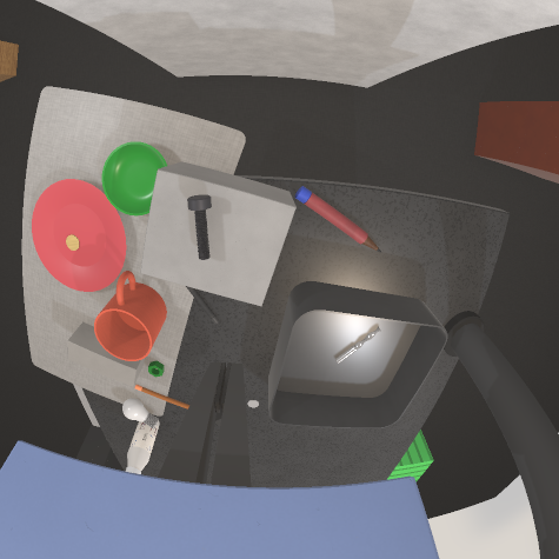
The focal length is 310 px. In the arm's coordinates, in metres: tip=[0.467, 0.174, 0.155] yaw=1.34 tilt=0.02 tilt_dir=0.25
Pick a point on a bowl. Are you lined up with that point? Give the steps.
Bowl: at (132, 177)
Going straight down, the gripper lands at: (248, 238)
Gap right in the picture: about -0.160 m
Gap up in the picture: about 0.056 m
Picture right, in the arm's axes = (cos(yaw), sin(yaw)) = (cos(1.34), sin(1.34)) = (0.229, 0.973)
Picture up, in the arm's axes = (-sin(yaw), cos(yaw)) = (-0.973, 0.229)
Move = gap right * picture right + gap up * picture up = -0.160 * (0.229, 0.973) + 0.056 * (-0.973, 0.229) = (-0.091, -0.143) m
Goal = tip + move = (0.467, 0.174) + (-0.091, -0.143) = (0.376, 0.031) m
Distance to move = sqrt((-0.091)^2 + (-0.143)^2) = 0.169 m
Lined up (within 0.02 m)? 0.169 >= 0.02, so no
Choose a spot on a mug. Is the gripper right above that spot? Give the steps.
Mug: at (125, 327)
Going straight down, the gripper lands at: (248, 238)
Gap right in the picture: about -0.207 m
Gap up in the picture: about -0.177 m
Picture right, in the arm's axes = (cos(yaw), sin(yaw)) = (cos(1.34), sin(1.34)) = (0.229, 0.973)
Picture up, in the arm's axes = (-sin(yaw), cos(yaw)) = (-0.973, 0.229)
Move = gap right * picture right + gap up * picture up = -0.207 * (0.229, 0.973) + (-0.177) * (-0.973, 0.229) = (0.125, -0.242) m
Goal = tip + move = (0.467, 0.174) + (0.125, -0.242) = (0.592, -0.068) m
Distance to move = sqrt(0.125^2 + (-0.242)^2) = 0.272 m
Lined up (within 0.02 m)? 0.272 >= 0.02, so no
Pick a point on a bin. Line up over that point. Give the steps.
Bin: at (363, 374)
Going straight down, the gripper lands at: (248, 238)
Gap right in the picture: about 0.198 m
Gap up in the picture: about -0.279 m
Picture right, in the arm's axes = (cos(yaw), sin(yaw)) = (cos(1.34), sin(1.34)) = (0.229, 0.973)
Picture up, in the arm's axes = (-sin(yaw), cos(yaw)) = (-0.973, 0.229)
Move = gap right * picture right + gap up * picture up = 0.198 * (0.229, 0.973) + (-0.279) * (-0.973, 0.229) = (0.317, 0.129) m
Goal = tip + move = (0.467, 0.174) + (0.317, 0.129) = (0.784, 0.303) m
Distance to move = sqrt(0.317^2 + 0.129^2) = 0.342 m
Already lined up (within 0.02 m)? 0.342 >= 0.02, so no
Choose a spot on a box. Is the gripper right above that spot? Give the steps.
Box: at (231, 232)
Going straight down, the gripper lands at: (248, 238)
Gap right in the picture: about -0.018 m
Gap up in the picture: about 0.006 m
Picture right, in the arm's axes = (cos(yaw), sin(yaw)) = (cos(1.34), sin(1.34)) = (0.229, 0.973)
Picture up, in the arm's axes = (-sin(yaw), cos(yaw)) = (-0.973, 0.229)
Move = gap right * picture right + gap up * picture up = -0.018 * (0.229, 0.973) + 0.006 * (-0.973, 0.229) = (-0.010, -0.016) m
Goal = tip + move = (0.467, 0.174) + (-0.010, -0.016) = (0.457, 0.158) m
Distance to move = sqrt((-0.010)^2 + (-0.016)^2) = 0.019 m
Lined up (within 0.02 m)? 0.019 < 0.02, so yes
